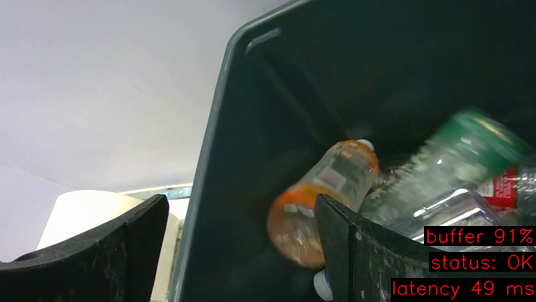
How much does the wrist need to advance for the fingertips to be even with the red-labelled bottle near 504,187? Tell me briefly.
3.3 in more.
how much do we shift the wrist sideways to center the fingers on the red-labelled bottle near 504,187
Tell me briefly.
10.4 in to the right or so.
